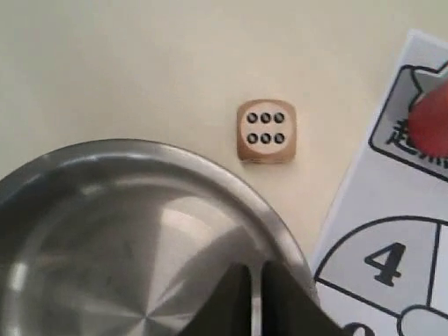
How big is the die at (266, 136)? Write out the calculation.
Real size: about 3.1 cm
Endpoints: (266, 99), (266, 163)
Size in the image = 163 - 99 = 64 px
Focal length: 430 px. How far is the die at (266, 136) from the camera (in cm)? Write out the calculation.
Depth = focal length * real size / size in the image = 430 * 3.1 / 64 = 20.8 cm
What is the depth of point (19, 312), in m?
0.234
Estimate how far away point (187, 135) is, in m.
0.241
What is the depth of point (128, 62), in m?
0.245
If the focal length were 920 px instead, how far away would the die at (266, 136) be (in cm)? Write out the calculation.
Depth = focal length * real size / size in the image = 920 * 3.1 / 64 = 44.6 cm
